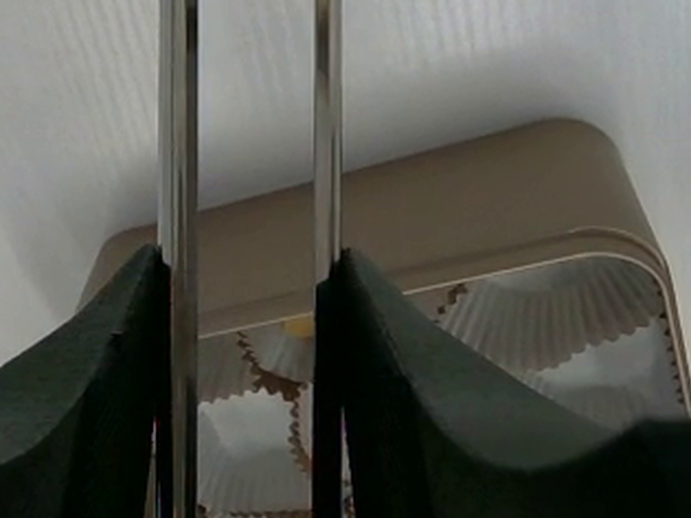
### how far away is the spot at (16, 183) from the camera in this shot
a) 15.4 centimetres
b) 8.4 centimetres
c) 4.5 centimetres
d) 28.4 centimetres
d

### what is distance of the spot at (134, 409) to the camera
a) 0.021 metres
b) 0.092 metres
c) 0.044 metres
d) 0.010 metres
b

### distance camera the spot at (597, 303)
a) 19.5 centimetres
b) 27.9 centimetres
b

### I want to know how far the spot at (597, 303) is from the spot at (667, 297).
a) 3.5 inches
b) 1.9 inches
b

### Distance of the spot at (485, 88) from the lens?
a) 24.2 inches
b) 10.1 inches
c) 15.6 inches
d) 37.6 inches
b

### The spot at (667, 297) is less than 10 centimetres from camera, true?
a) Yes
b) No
b

